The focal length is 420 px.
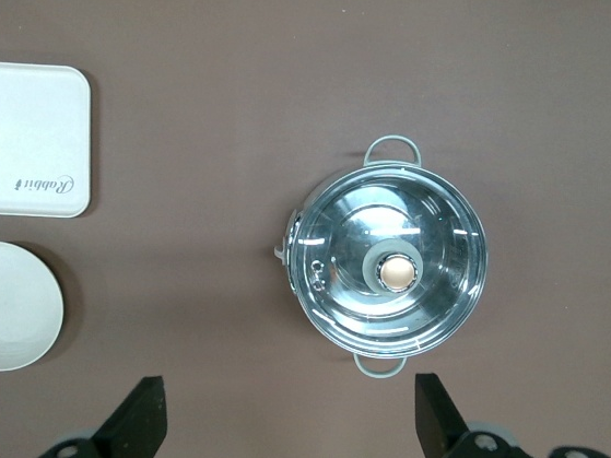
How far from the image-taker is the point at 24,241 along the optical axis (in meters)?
0.653

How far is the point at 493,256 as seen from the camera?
64.5 cm

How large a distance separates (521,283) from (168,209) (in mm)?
557

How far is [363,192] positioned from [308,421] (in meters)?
0.374

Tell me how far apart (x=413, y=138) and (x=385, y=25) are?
0.557 ft

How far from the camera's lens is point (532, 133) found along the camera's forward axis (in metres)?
0.626

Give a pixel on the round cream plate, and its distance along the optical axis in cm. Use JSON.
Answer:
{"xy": [4, 304], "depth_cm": 66.0}

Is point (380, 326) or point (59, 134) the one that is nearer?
point (380, 326)

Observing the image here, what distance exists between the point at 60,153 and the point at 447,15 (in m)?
0.609

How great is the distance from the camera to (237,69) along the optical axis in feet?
2.049

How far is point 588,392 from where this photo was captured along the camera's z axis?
2.174 ft

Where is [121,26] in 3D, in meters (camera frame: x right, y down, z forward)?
(-0.268, -0.296, 0.621)

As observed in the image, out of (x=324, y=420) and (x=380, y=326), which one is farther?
(x=324, y=420)

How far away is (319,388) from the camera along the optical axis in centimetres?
66.8

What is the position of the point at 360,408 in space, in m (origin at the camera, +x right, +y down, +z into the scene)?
(0.087, 0.286, 0.670)

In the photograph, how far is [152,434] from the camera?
5.48 inches

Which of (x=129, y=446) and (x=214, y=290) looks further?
(x=214, y=290)

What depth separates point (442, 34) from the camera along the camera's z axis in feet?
2.017

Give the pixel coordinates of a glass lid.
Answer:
[391,270]
